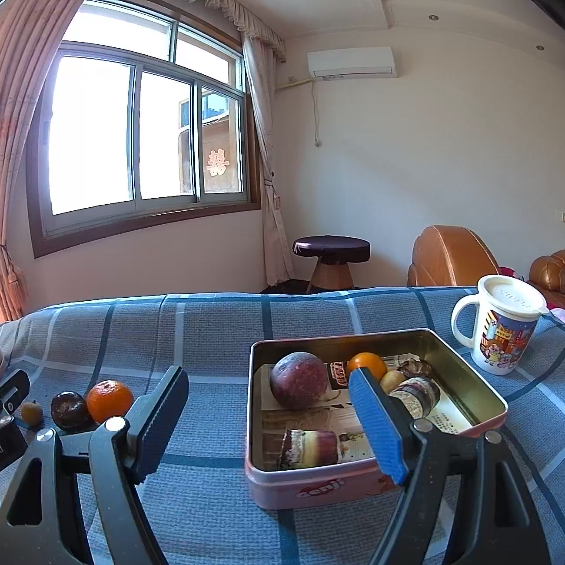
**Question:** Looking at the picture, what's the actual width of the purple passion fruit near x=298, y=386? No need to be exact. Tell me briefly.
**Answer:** Roughly 2 inches.

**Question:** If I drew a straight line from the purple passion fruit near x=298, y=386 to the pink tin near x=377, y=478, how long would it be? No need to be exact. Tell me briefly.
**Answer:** Just about 4 inches.

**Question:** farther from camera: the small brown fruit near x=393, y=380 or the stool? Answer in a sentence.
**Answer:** It would be the stool.

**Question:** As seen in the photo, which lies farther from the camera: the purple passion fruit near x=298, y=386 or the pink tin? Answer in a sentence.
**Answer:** The purple passion fruit lies farther out.

